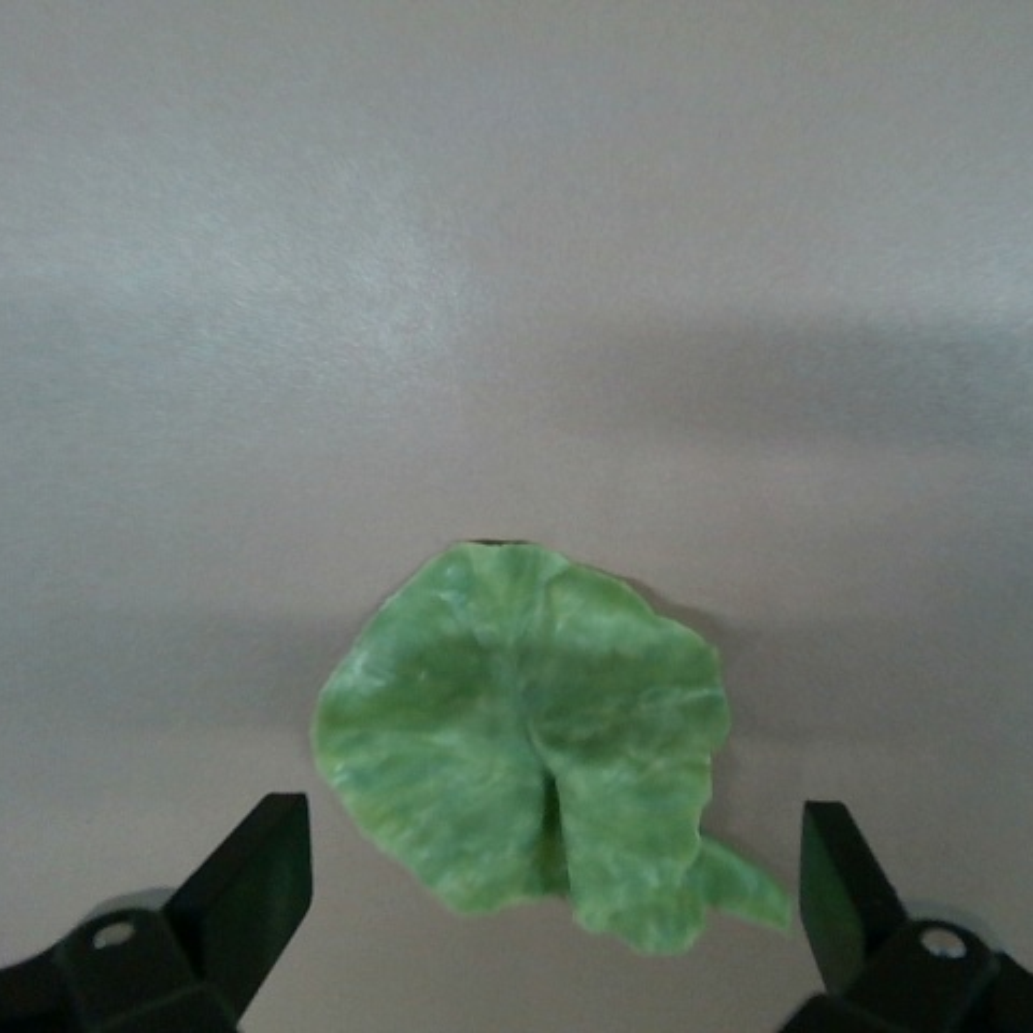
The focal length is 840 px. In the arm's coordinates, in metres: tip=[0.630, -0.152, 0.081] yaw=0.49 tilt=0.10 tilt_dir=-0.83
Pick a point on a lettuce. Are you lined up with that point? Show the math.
Lettuce: pixel (526, 743)
Where the gripper would land: (566, 700)
Offset right in the image ≈ -0.012 m
Offset up in the image ≈ -0.013 m
Image right, in the arm's axes = (cos(yaw), sin(yaw)) = (cos(0.49), sin(0.49)) = (0.882, 0.471)
Image up, in the arm's axes = (-sin(yaw), cos(yaw)) = (-0.471, 0.882)
Move = offset right × image right + offset up × image up = -0.012 × (0.882, 0.471) + (-0.013) × (-0.471, 0.882) = (-0.004, -0.017) m
Target = tip + move = (0.630, -0.152) + (-0.004, -0.017) = (0.626, -0.169) m
Length of the move = √((-0.004)² + (-0.017)²) = 0.017 m
Lined up (within 0.02 m)? 0.017 < 0.02, so yes
